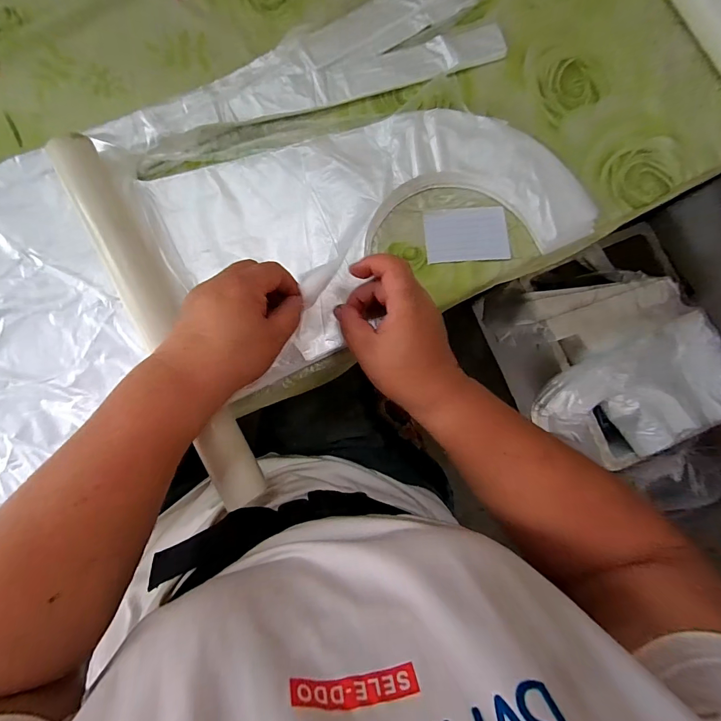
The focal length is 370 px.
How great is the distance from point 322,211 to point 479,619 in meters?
0.341

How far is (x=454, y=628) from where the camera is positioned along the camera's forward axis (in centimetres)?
19.5

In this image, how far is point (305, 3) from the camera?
396mm

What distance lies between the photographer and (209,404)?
0.833 feet

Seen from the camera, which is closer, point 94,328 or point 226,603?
point 226,603

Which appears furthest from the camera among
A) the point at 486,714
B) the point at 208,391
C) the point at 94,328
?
the point at 94,328

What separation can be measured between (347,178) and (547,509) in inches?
13.51

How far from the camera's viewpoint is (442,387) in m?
0.300

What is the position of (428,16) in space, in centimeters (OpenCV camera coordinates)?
(7.5, -39.0, 40.8)

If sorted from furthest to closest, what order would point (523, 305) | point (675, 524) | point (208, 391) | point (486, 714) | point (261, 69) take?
point (675, 524) > point (523, 305) > point (261, 69) > point (208, 391) > point (486, 714)

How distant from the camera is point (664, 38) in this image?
432 mm

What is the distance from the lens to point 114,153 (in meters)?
0.344

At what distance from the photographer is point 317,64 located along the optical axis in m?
0.383

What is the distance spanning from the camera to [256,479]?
323 mm

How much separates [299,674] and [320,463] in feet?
0.726

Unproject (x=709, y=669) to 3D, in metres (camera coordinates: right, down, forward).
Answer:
(0.170, 0.151, 0.202)

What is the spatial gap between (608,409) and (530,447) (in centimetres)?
62.7

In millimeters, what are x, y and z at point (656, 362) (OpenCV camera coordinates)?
(588, 0, 788)

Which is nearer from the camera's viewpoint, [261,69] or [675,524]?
[261,69]

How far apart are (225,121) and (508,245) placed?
0.319 m

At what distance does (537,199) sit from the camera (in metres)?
0.388

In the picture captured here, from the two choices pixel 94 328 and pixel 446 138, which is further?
pixel 446 138

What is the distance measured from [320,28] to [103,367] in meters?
0.422
